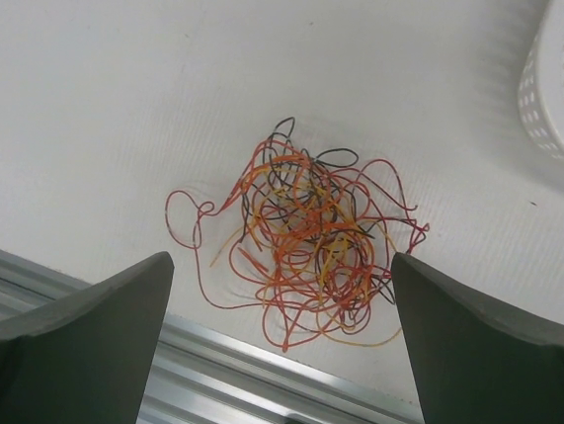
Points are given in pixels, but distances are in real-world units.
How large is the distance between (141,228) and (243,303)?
0.109 metres

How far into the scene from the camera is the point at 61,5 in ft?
1.072

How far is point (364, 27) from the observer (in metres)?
0.291

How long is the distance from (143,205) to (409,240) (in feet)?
0.726

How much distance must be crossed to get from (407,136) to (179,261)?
211mm

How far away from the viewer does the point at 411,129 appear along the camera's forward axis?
0.290m

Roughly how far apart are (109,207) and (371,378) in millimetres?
268

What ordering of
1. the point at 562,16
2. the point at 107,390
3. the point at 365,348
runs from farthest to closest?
the point at 365,348, the point at 562,16, the point at 107,390

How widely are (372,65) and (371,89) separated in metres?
0.018

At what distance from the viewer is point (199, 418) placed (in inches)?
13.05

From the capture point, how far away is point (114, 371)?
0.099 m

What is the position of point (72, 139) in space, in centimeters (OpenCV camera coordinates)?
(-18.2, -6.3, 33.2)

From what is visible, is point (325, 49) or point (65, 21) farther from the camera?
point (65, 21)

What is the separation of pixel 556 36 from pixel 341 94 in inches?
5.47

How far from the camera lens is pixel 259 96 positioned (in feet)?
1.005

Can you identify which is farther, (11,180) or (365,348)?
(11,180)

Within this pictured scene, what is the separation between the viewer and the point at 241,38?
0.309 metres

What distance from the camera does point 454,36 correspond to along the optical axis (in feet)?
0.925

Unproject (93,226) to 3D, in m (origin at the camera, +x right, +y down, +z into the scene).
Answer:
(-0.166, 0.013, 0.334)

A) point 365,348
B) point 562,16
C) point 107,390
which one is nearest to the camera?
point 107,390

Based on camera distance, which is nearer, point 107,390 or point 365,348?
point 107,390

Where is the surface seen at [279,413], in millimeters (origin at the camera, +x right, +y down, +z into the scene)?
(-2, 172, 323)

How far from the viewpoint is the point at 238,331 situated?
12.83 inches
